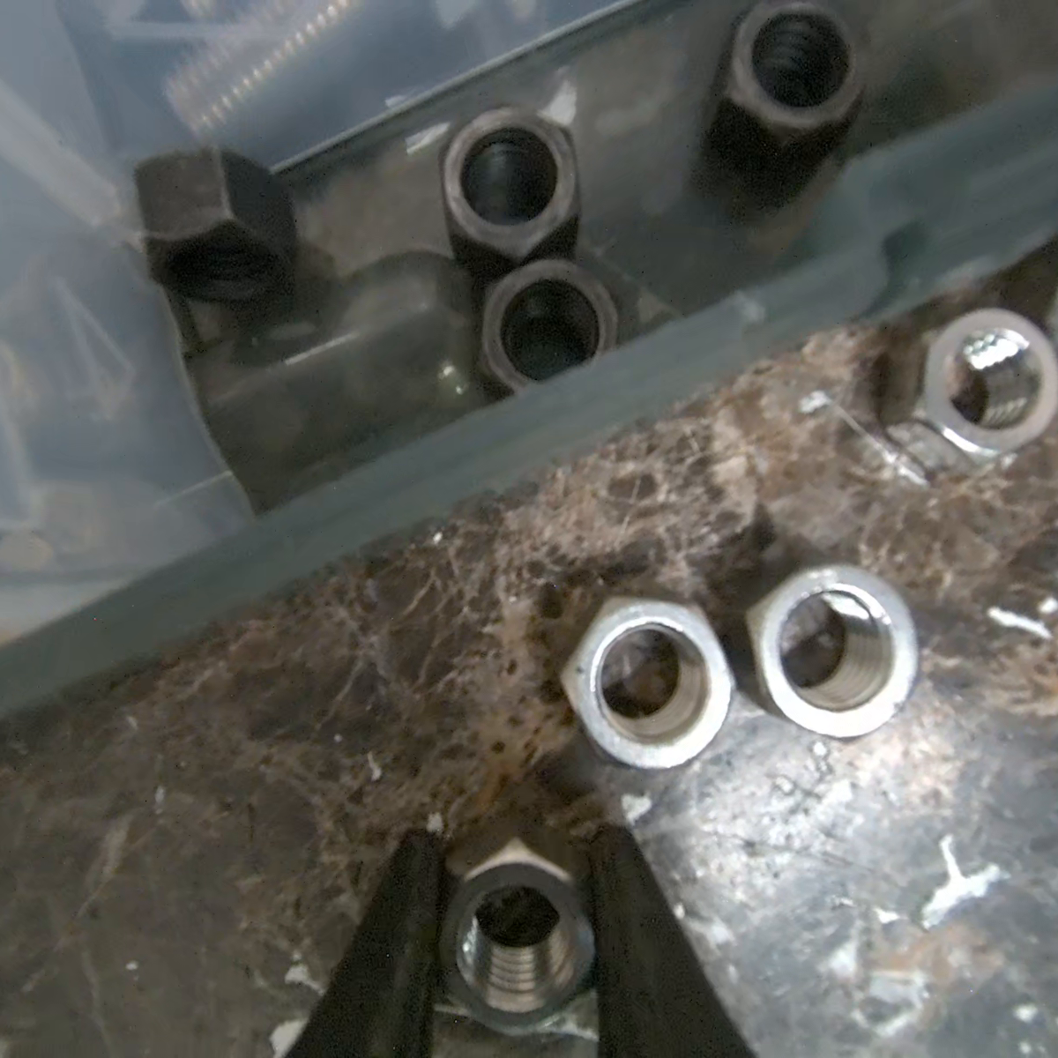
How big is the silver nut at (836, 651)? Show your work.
True size ≈ 2.4 cm
Endpoints: (755, 665), (916, 638)
Size in pixels = √((916 − 755)² + (665 − 638)²) = 163 px
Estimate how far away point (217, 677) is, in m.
0.101
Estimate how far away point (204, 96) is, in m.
0.082
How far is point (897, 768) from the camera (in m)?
0.099
